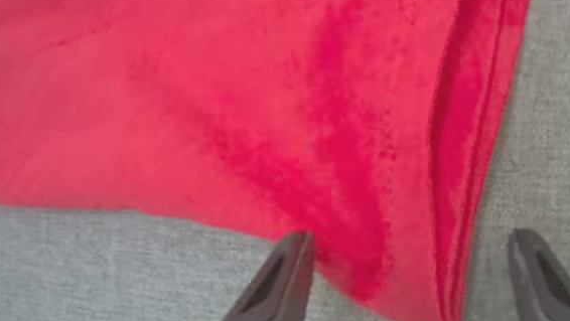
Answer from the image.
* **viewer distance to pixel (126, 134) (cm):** 15
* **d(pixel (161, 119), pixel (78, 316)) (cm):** 6
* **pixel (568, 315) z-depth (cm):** 7
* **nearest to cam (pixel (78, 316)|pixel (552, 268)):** pixel (552, 268)
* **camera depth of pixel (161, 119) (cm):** 14
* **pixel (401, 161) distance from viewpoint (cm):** 11
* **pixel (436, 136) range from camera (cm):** 11
